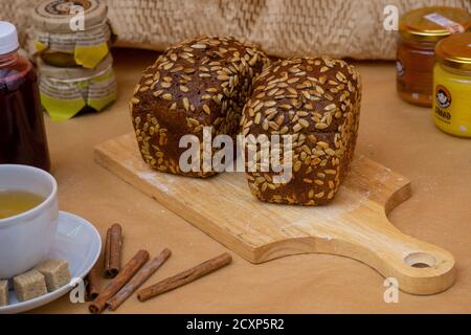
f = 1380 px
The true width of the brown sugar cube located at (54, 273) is 20 millimeters.
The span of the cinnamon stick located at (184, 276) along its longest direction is 80 millimeters.
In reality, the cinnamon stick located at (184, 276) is 9 millimeters wide.
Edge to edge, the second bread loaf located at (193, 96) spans 92 millimeters.
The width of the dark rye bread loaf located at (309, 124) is 95 millimeters.
